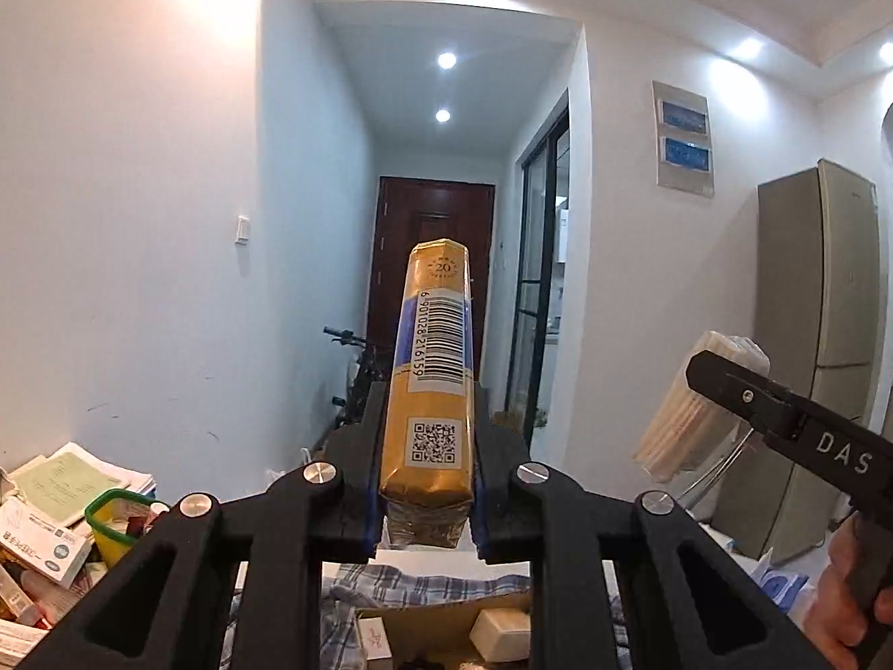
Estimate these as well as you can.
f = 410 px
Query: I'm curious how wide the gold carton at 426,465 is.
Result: 0.8 in
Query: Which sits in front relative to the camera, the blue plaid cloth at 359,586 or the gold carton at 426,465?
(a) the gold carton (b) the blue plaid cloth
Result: (a) the gold carton
